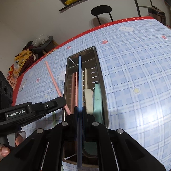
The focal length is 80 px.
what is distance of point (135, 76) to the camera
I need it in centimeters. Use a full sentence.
The camera is separated from point (135, 76) by 17 cm.
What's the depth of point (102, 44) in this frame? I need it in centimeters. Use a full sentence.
Point (102, 44) lies at roughly 27 cm from the camera.
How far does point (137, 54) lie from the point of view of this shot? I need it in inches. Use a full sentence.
The camera is separated from point (137, 54) by 7 in.
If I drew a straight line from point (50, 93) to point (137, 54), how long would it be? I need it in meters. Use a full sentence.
distance from point (50, 93) to point (137, 54) is roughly 0.31 m
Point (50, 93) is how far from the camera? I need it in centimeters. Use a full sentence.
The range from the camera to point (50, 93) is 27 cm.
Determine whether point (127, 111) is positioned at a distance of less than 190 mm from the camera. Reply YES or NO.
YES
